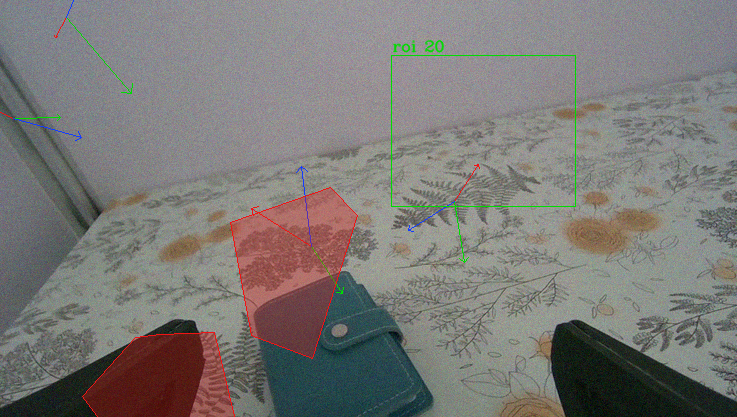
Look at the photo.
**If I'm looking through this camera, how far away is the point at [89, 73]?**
About 0.404 metres.

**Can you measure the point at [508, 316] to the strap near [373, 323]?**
Around 0.090 metres.

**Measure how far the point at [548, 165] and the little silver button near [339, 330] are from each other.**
roughly 0.293 metres

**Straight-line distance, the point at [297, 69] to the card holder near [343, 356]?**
Somewhere around 0.347 metres.

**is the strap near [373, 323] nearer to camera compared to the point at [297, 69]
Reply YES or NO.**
YES

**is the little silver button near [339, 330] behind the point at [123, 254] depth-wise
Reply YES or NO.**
NO

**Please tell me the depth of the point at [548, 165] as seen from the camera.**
Maybe 0.393 metres.

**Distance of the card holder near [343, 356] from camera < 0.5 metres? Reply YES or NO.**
YES

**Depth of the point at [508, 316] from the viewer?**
About 0.242 metres from the camera.

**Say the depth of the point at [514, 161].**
0.410 metres from the camera.

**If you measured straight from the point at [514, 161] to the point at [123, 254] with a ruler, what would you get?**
approx 0.412 metres

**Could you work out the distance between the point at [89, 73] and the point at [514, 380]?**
Around 0.495 metres, point to point.

